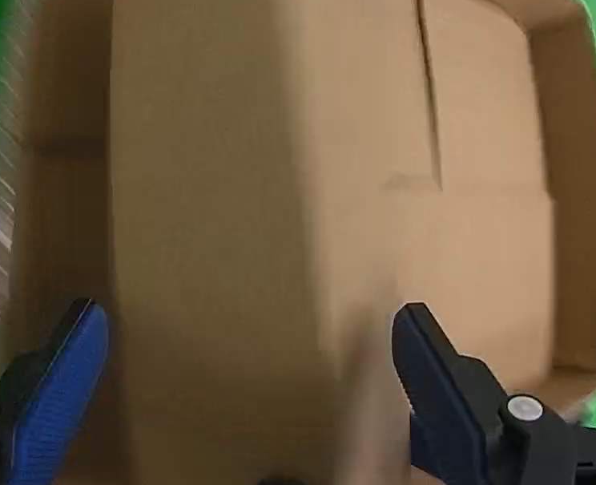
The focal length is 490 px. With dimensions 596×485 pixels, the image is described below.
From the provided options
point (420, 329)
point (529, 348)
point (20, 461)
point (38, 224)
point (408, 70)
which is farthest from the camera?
point (529, 348)

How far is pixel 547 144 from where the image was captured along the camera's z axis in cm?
38.5

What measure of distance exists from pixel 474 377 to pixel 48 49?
0.185 metres

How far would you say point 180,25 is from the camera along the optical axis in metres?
0.124

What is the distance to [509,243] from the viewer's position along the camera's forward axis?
335mm

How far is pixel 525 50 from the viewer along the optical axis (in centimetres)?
37.7

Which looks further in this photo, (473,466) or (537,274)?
(537,274)

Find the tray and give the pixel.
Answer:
[485, 139]

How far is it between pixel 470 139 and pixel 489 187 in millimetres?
36

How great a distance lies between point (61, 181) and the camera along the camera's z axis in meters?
0.172

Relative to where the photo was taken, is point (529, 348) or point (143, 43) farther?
point (529, 348)

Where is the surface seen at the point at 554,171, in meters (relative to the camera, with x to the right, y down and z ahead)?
(0.224, -0.054, 0.383)

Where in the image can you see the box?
(236, 180)

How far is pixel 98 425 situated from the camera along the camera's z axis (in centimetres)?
17.5

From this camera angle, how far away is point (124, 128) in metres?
0.132

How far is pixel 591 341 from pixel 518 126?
189 mm

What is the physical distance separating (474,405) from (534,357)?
32.2 centimetres

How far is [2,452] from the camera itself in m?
0.067

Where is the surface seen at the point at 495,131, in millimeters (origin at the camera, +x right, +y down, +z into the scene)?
(145, -76, 332)
